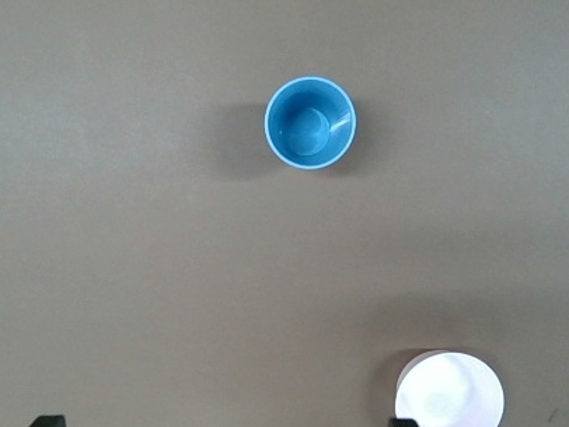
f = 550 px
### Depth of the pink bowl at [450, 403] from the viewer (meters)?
0.634 m

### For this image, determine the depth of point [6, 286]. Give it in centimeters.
61.1 cm

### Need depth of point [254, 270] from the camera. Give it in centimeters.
61.6 cm

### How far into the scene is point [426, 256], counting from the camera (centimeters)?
62.0 cm

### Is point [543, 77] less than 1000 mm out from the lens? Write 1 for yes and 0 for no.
1

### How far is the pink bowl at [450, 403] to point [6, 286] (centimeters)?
53.8 cm

